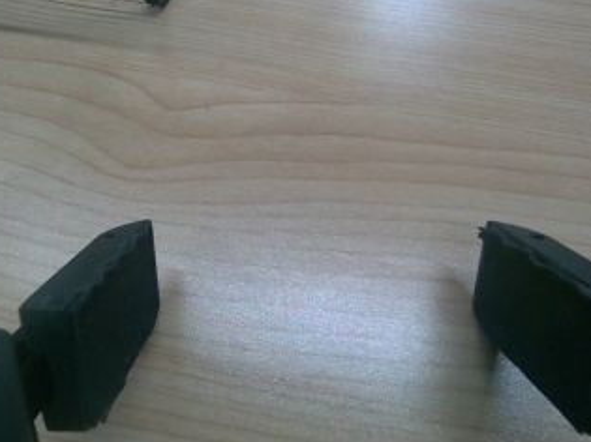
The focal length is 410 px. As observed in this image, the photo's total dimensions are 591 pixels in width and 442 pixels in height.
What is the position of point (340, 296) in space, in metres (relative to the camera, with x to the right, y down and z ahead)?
(0.012, 0.020, 0.106)

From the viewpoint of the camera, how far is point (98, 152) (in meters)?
0.125

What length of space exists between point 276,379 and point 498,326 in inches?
1.97

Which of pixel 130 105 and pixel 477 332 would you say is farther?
pixel 130 105

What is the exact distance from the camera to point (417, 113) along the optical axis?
137 mm

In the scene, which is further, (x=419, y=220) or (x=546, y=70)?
(x=546, y=70)

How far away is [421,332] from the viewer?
0.103m

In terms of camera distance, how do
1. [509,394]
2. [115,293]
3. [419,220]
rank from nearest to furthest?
1. [115,293]
2. [509,394]
3. [419,220]

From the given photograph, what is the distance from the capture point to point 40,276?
0.345 feet

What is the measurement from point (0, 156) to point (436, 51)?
6.01 inches

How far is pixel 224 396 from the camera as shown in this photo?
0.308 feet

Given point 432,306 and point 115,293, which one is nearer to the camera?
point 115,293

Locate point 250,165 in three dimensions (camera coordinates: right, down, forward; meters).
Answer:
(-0.014, -0.017, 0.125)

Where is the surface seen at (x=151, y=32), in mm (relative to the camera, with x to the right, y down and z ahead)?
(-55, -72, 152)

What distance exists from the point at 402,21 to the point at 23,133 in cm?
14.2

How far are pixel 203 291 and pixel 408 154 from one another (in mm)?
74

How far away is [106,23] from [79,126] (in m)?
0.052

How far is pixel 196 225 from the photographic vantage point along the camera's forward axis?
0.375 feet

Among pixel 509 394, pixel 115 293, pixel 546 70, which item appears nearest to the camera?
pixel 115 293

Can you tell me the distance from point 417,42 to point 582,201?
0.079 meters

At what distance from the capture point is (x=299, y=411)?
9.3 centimetres

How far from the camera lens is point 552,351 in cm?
7.1

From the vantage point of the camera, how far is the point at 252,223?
115 millimetres
